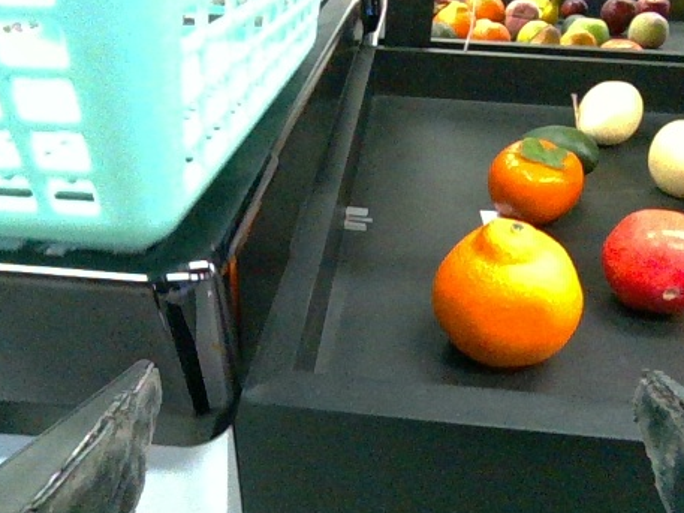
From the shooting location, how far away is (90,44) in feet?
0.487

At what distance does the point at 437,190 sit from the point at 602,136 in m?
0.256

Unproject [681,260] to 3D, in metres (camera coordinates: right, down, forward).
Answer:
(0.231, 0.003, 0.402)

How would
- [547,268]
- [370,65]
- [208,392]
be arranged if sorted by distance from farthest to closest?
[370,65], [547,268], [208,392]

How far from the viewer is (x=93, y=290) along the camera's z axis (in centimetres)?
18.2

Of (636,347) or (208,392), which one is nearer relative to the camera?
(208,392)

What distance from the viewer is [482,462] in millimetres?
250

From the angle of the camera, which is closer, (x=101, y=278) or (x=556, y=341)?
(x=101, y=278)

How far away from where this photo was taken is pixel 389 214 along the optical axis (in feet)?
1.943

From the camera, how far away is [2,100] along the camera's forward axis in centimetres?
16.0

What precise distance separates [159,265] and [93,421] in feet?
0.347

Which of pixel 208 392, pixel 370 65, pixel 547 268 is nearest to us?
pixel 208 392

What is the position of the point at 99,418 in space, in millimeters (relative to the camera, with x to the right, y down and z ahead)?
(-33, 22, 82)

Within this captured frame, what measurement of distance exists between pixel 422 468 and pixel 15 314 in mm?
170

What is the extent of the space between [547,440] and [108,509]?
0.649ft

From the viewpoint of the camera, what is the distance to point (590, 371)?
0.376 m

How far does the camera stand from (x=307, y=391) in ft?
0.817

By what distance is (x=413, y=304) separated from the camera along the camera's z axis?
44.6cm

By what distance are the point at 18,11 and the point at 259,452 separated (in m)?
0.187

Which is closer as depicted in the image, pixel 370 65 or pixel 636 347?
pixel 636 347

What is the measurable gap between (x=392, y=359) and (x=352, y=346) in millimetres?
29

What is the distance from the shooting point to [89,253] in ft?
0.619

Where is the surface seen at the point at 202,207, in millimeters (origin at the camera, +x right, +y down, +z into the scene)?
(-51, -18, 218)
